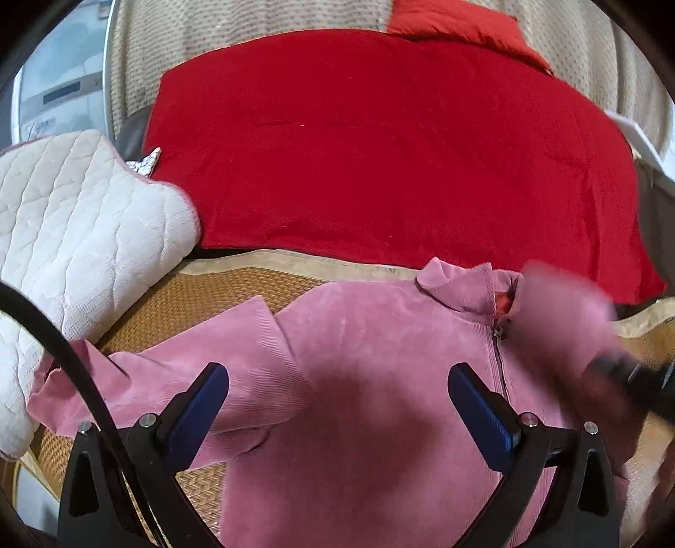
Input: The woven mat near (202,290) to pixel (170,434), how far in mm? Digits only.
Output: 326
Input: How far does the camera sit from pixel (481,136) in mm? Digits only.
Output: 359
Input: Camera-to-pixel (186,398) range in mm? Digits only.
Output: 79
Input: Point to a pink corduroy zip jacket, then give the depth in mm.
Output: (379,345), 264 millimeters
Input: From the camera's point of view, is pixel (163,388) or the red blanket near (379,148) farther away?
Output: red blanket near (379,148)
